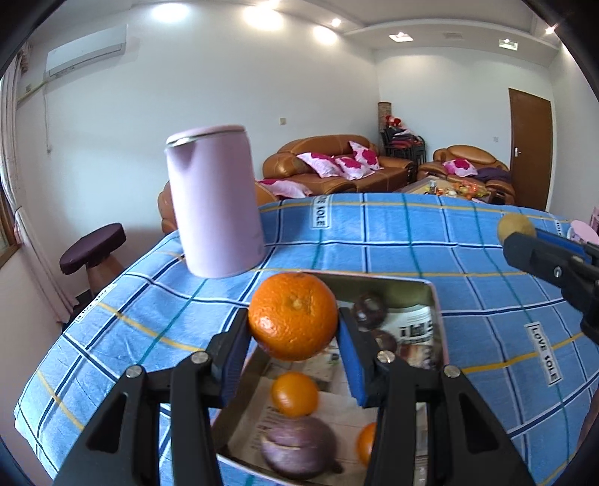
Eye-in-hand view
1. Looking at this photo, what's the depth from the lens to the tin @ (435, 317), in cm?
I'd estimate 17.3 cm.
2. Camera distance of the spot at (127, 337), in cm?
Close to 21.2 cm.
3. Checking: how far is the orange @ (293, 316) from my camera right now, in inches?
Its depth is about 3.9 in.
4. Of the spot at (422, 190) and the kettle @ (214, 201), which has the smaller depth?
The kettle @ (214, 201) is closest.
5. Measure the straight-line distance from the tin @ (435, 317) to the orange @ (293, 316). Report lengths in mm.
Close to 152 mm.
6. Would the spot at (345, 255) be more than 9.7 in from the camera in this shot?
yes
